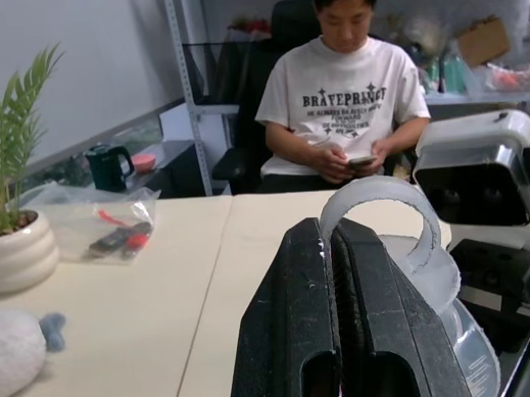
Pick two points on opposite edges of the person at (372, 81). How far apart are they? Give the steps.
Physical size ≈ 43.7 cm
Opposite edges: (295, 48), (426, 105)
Size in pixels = √((426 − 295)² + (105 − 48)²) = 143 px
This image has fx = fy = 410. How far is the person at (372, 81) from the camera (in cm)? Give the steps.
Depth = focal length × physical size ÷ size in pixels = 410 × 43.7 ÷ 143 = 125.3 cm
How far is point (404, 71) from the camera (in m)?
1.215
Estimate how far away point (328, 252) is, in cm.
8.6
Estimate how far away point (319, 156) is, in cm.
116.7
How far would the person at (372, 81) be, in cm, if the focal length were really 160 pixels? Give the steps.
Depth = focal length × physical size ÷ size in pixels = 160 × 43.7 ÷ 143 = 48.9 cm
